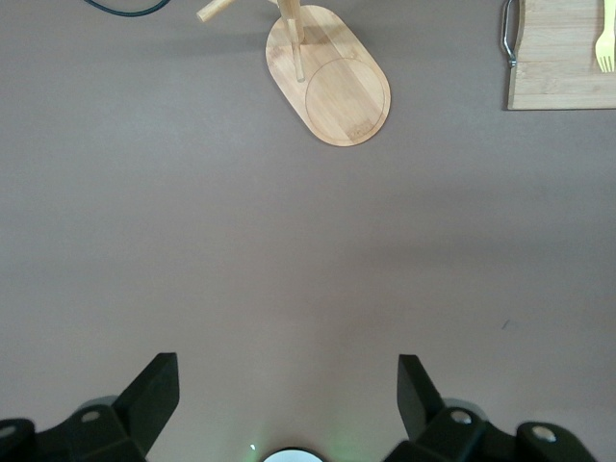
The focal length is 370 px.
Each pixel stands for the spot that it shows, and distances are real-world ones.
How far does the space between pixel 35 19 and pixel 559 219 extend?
87.8cm

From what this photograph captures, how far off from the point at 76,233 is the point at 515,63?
2.455 ft

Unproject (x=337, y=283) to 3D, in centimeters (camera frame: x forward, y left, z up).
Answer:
(64.0, -4.5, -8.3)

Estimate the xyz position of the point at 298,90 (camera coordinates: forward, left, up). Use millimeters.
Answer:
(565, 19, 219)

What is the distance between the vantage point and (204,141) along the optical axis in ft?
1.94

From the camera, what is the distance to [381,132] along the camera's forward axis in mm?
584

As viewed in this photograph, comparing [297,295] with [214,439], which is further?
[214,439]

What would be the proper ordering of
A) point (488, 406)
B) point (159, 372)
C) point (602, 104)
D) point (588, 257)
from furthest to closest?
point (488, 406), point (588, 257), point (602, 104), point (159, 372)

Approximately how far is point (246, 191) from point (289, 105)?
151mm

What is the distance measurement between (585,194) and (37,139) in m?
0.89

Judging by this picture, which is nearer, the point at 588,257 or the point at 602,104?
the point at 602,104

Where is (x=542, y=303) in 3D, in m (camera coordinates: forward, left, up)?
(0.642, -0.401, -0.119)

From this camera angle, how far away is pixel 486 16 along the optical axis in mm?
545

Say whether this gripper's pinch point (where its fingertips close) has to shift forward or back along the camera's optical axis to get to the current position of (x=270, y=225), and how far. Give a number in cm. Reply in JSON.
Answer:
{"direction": "forward", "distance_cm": 45.6}

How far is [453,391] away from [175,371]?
66.1 cm

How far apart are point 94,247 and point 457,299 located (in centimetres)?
63.0

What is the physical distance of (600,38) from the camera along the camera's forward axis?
53.0 centimetres

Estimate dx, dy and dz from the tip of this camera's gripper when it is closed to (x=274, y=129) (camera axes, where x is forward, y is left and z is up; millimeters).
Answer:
(422, 47, 229)

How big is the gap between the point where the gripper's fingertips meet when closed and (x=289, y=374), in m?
0.55

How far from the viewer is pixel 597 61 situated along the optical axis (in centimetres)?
54.0

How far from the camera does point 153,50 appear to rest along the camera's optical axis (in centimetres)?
56.5

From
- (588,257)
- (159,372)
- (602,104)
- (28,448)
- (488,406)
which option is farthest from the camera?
(488,406)

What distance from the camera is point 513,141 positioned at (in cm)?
58.3

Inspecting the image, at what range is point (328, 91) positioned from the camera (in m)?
0.56

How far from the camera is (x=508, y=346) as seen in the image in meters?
0.66

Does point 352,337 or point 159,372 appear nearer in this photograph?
point 159,372

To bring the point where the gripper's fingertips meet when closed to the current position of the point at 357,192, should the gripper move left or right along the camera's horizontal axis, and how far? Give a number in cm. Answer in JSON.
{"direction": "right", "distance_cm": 8.6}
